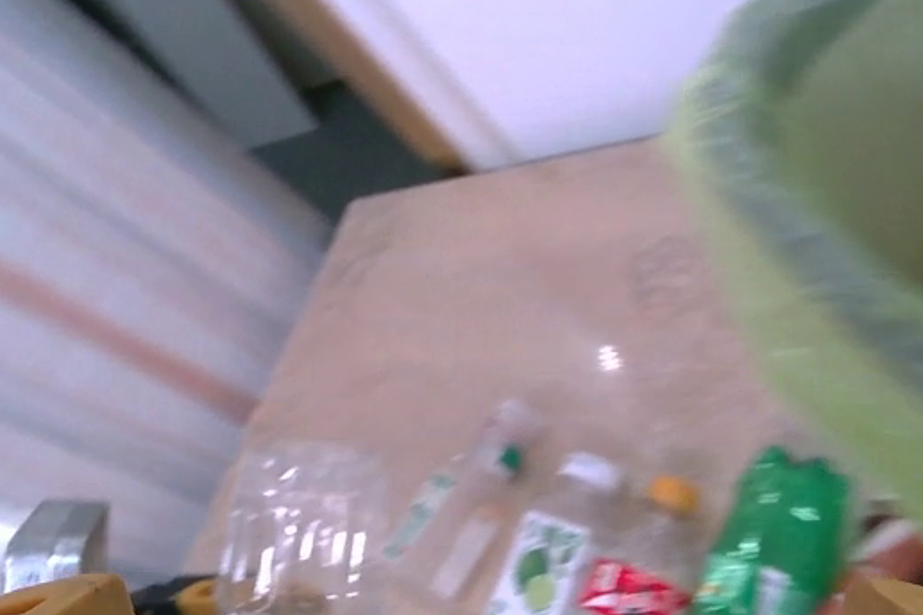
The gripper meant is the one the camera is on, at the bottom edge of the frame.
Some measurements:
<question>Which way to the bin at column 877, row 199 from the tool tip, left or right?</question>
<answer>right</answer>
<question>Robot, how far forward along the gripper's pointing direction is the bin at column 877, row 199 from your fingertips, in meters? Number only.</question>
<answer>0.162</answer>
